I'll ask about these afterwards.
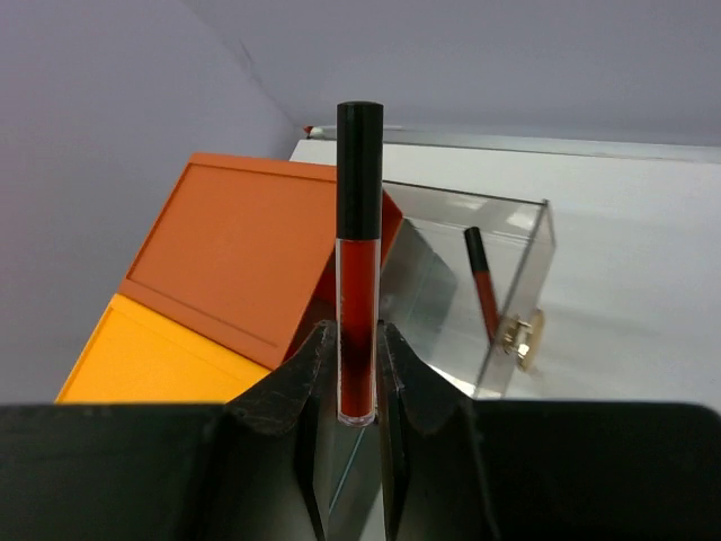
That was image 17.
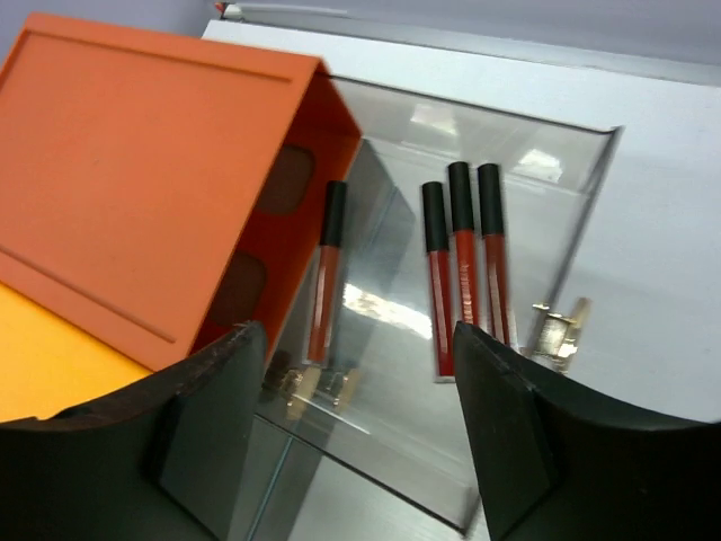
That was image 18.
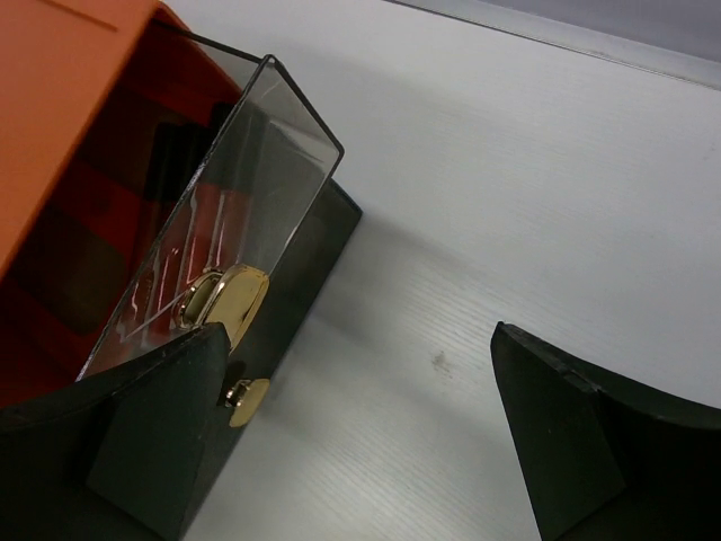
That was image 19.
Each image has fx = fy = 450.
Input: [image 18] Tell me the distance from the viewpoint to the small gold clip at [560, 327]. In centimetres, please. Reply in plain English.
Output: The small gold clip at [560, 327] is at a depth of 18.2 centimetres.
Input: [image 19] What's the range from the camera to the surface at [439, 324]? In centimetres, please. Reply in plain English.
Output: The camera is separated from the surface at [439, 324] by 32.8 centimetres.
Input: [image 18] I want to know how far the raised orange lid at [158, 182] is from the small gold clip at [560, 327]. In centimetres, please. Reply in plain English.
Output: The actual distance between the raised orange lid at [158, 182] and the small gold clip at [560, 327] is close to 20.1 centimetres.
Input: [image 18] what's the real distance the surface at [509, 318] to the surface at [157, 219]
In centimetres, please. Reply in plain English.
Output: In the real scene, the surface at [509, 318] and the surface at [157, 219] are separated by 18.1 centimetres, point to point.
